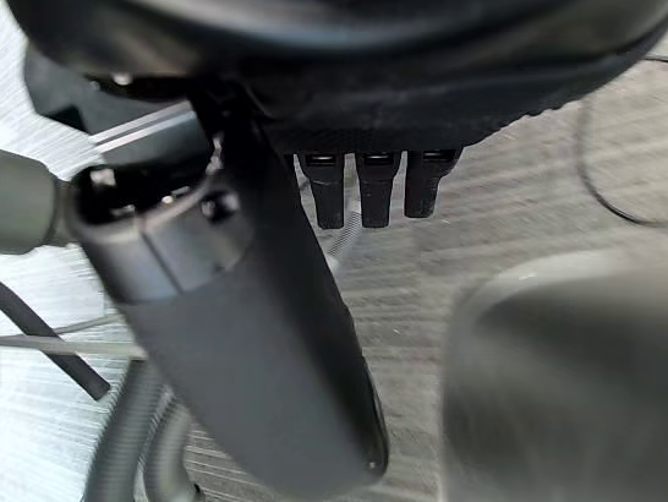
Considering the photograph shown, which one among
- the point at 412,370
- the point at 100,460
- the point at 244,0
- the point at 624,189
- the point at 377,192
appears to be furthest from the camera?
the point at 412,370

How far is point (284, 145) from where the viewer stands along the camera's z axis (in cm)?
8.2

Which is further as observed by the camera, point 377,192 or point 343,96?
point 377,192

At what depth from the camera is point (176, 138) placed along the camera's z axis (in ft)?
0.171

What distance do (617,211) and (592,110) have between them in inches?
5.97

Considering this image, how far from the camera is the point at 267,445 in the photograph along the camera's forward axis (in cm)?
6.7

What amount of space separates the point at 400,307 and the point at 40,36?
640 millimetres

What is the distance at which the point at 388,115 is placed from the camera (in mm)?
63

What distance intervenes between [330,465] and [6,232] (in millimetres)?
326

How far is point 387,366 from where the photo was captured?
2.155 ft

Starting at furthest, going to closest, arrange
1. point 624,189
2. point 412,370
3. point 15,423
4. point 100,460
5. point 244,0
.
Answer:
1. point 15,423
2. point 412,370
3. point 624,189
4. point 100,460
5. point 244,0

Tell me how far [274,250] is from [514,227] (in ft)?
1.929

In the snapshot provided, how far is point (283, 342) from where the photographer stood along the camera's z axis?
0.058m

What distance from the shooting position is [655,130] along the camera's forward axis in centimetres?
48.6

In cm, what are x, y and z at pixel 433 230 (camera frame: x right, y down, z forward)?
(17.0, -3.4, 63.3)

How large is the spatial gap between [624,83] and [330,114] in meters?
0.642

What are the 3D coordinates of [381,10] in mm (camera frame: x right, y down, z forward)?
(5, -26, 41)

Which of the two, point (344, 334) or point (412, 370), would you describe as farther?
point (412, 370)

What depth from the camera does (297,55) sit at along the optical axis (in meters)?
0.045

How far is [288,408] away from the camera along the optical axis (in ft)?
0.210

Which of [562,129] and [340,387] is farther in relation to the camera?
[562,129]

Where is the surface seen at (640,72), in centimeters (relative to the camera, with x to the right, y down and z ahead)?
(42.5, -24.7, 50.0)

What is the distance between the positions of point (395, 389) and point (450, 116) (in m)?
0.645
